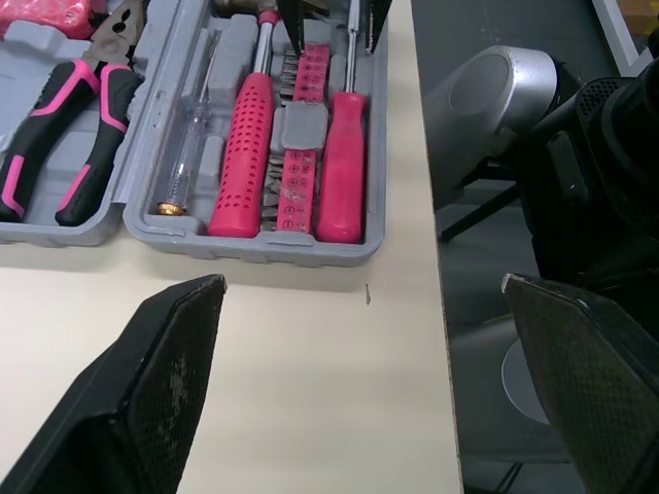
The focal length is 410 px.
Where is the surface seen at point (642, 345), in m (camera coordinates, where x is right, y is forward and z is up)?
(0.049, 0.064, -0.016)

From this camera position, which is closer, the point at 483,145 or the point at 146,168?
the point at 146,168

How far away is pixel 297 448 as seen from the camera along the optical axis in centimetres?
16.5

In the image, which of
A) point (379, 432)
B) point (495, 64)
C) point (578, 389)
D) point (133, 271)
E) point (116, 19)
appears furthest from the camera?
point (495, 64)

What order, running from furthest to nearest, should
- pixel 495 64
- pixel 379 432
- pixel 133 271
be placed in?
1. pixel 495 64
2. pixel 133 271
3. pixel 379 432

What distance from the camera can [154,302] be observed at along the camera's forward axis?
0.075m

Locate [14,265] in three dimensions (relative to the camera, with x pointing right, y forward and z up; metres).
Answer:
(-0.149, 0.189, -0.009)

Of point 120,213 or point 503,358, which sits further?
point 503,358

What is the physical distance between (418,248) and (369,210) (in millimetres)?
35

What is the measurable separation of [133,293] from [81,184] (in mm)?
57

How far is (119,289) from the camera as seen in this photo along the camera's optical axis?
7.34 inches

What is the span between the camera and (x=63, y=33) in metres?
0.240

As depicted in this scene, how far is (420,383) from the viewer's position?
17.9 centimetres

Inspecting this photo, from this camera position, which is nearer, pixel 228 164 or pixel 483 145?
pixel 228 164

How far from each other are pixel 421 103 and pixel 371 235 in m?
0.110

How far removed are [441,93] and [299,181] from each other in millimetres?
224

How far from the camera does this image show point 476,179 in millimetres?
390

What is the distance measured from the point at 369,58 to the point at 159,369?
0.225 m

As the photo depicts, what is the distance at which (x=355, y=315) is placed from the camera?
18.9 centimetres

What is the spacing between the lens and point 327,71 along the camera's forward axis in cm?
23.5

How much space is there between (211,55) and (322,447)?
0.719 ft

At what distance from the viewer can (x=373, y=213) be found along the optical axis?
19.2 centimetres

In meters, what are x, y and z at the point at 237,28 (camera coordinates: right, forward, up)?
(-0.056, 0.242, 0.131)
